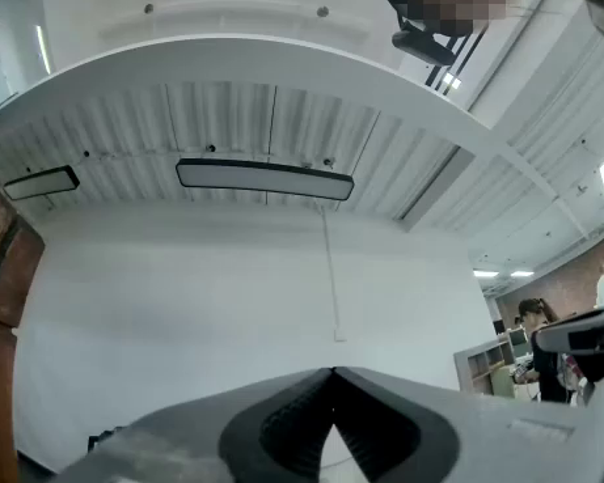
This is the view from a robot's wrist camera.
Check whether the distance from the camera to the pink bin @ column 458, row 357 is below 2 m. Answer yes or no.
I can't spot any pink bin.
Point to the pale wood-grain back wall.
I can't find the pale wood-grain back wall in this picture.
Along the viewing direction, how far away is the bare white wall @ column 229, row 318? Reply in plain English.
1.28 m.
